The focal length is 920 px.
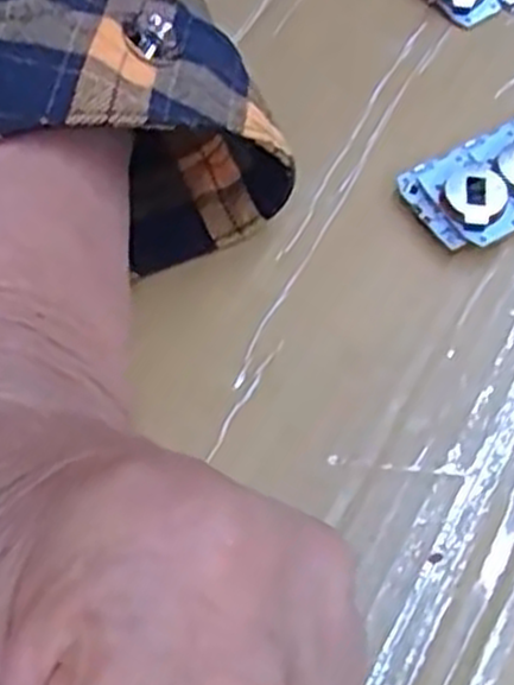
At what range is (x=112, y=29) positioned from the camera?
215mm

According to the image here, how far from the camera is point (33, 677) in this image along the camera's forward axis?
0.11 m

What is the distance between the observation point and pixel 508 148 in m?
0.26

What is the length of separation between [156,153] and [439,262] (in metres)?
0.09

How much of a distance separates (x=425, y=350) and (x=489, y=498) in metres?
0.04

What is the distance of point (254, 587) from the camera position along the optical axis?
4.16 inches

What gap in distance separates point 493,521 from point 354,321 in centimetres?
6.4

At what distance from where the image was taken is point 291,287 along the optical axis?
25.3 centimetres

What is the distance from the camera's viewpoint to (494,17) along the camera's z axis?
0.30 metres

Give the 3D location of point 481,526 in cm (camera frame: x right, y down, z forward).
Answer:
(5.4, 4.4, 21.8)

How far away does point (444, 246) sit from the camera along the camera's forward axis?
10.03 inches

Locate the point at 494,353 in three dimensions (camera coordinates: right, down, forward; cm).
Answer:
(6.2, 0.3, 24.1)

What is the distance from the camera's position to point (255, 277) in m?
0.25

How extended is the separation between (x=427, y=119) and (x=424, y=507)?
123mm

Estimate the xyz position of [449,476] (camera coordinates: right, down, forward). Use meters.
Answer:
(0.047, 0.033, 0.224)

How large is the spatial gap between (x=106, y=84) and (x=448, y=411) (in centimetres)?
11.3

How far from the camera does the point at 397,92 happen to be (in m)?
0.29

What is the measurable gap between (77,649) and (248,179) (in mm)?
178
